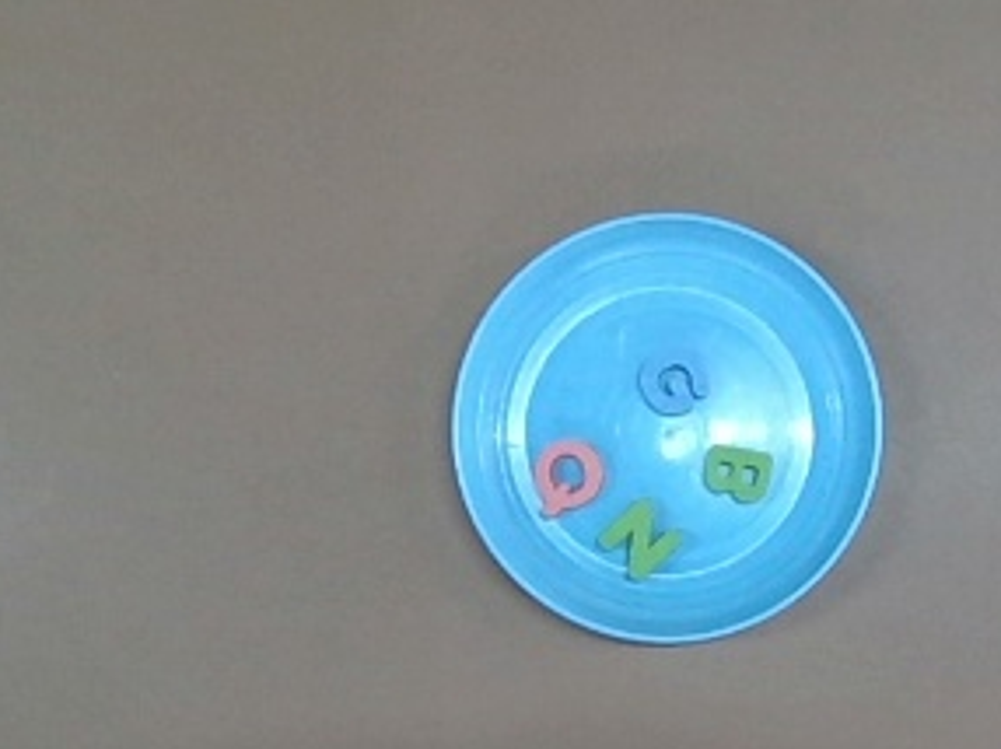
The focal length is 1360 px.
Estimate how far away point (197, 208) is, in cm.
65.7
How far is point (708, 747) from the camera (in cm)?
64.7
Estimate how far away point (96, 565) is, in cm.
65.7
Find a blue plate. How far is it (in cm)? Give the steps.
Location: (670, 411)
Edge pixels: (516, 579), (818, 277)
Size in the image = sqrt((818 - 516)^2 + (579 - 277)^2) = 427 px
Actual size: about 19.8 cm
Distance from the camera = focal length * actual size / size in the image = 1360 * 19.8 / 427 = 63.1 cm
